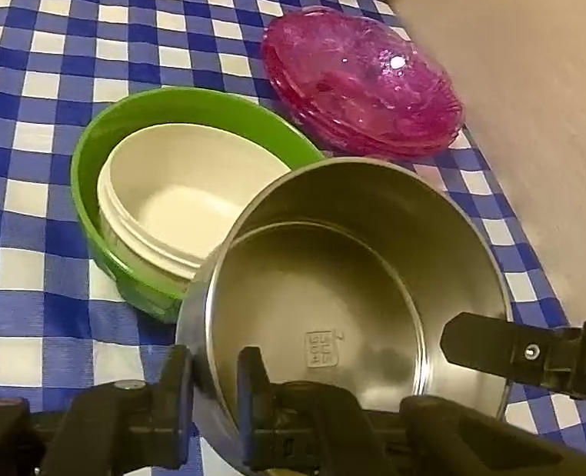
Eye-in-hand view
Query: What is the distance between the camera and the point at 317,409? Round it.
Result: 10 cm
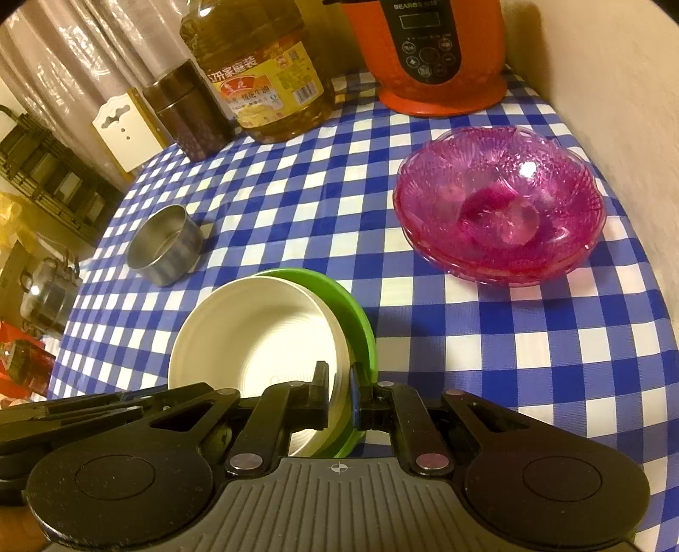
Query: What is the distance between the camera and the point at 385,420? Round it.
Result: 9 cm
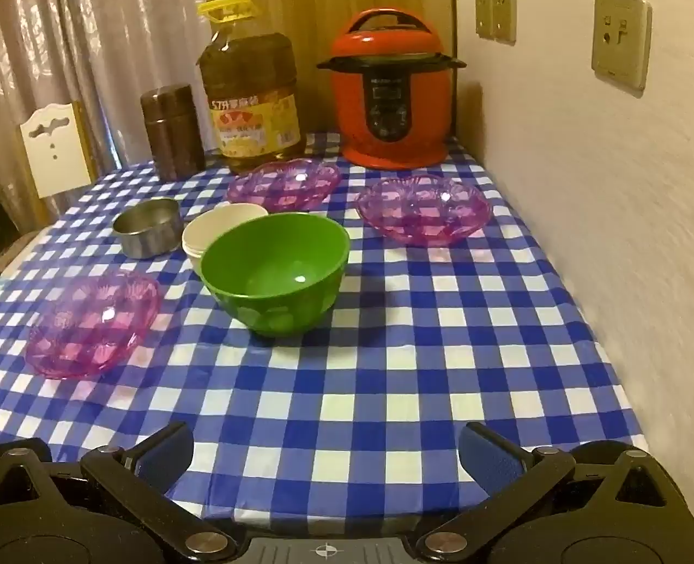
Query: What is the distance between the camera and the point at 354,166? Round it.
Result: 74 cm
